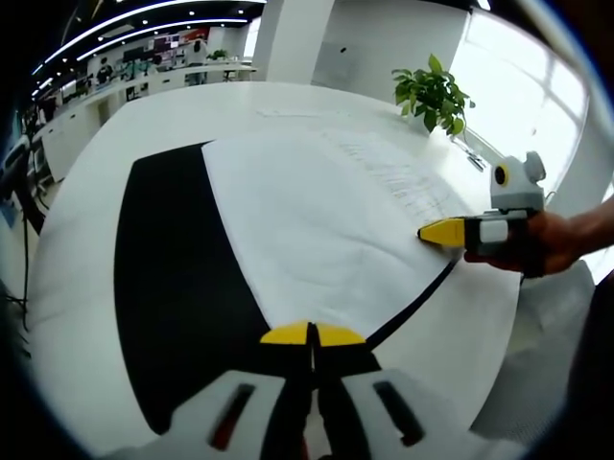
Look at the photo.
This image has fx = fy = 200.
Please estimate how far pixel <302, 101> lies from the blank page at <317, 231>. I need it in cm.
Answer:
around 55.8 cm
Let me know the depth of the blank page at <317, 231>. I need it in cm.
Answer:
around 17.6 cm
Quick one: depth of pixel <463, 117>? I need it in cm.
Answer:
around 60.7 cm
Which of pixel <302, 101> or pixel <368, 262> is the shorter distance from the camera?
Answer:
pixel <368, 262>
